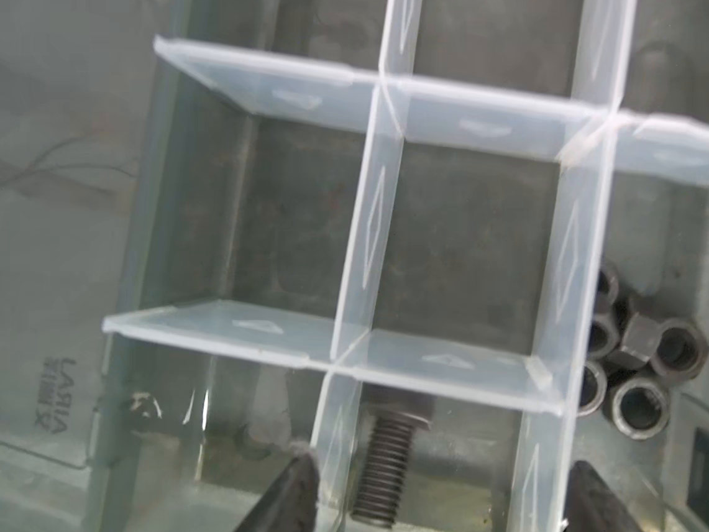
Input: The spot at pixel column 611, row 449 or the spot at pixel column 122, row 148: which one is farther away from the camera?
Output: the spot at pixel column 122, row 148
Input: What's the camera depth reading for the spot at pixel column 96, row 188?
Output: 191 millimetres
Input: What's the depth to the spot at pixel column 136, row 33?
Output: 185 millimetres
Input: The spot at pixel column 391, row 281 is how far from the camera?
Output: 163 millimetres
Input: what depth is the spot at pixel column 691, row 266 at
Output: 137 millimetres
